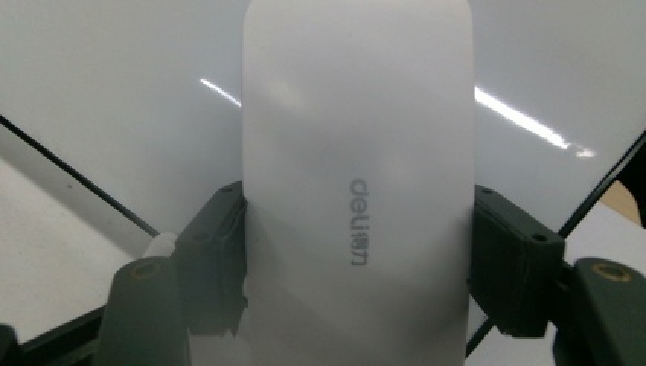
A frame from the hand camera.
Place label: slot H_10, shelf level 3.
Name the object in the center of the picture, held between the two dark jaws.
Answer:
a white rounded case marked deli
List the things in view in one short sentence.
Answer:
A white deli-branded object, two dark gripper jaws and a glossy white surface with black edges are in view.
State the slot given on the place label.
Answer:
H_10
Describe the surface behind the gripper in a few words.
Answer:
a glossy white panel with black edges
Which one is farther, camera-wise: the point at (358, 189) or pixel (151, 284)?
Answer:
The point at (358, 189)
